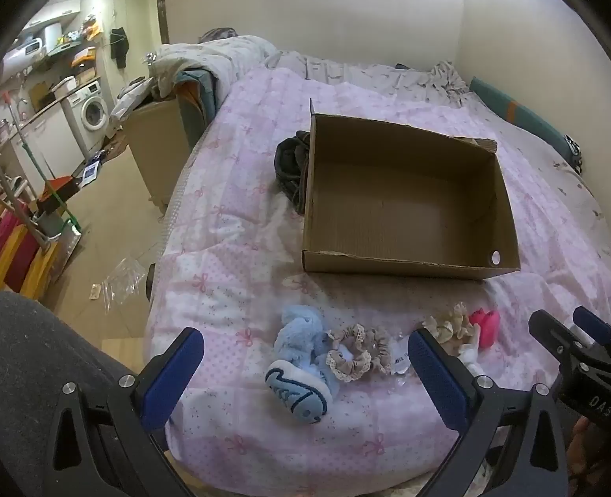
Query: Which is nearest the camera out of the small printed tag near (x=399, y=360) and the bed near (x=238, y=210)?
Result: small printed tag
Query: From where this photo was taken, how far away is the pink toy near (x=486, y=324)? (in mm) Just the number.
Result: 222
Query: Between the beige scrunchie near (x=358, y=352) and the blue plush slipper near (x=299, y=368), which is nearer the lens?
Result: blue plush slipper
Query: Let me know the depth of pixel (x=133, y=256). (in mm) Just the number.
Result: 918
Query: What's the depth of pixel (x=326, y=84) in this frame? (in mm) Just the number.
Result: 819
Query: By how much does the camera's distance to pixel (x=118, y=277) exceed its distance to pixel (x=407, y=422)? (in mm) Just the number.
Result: 673
